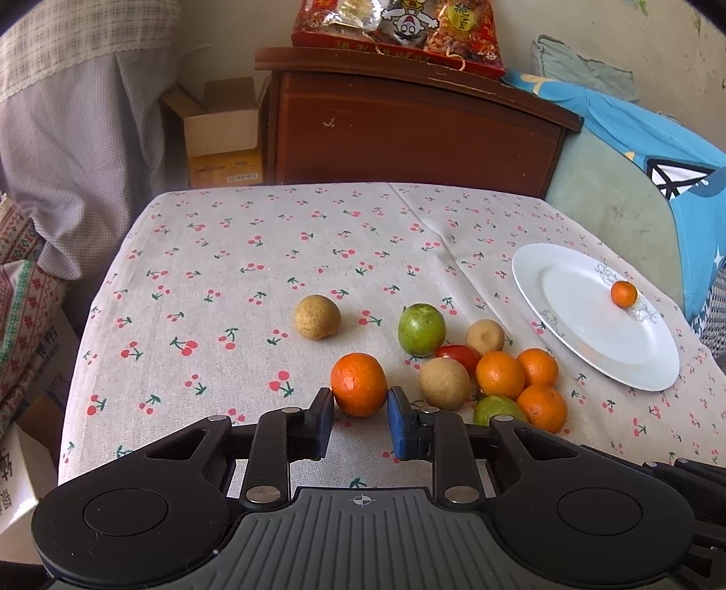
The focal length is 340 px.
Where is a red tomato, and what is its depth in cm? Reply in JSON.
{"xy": [459, 353], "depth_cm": 19.1}
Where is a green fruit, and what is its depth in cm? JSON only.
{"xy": [422, 326], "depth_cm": 19.2}
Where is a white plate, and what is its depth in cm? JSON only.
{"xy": [631, 345], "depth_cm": 23.7}
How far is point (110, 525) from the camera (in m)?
0.042
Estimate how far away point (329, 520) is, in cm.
5.5
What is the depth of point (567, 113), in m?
0.383
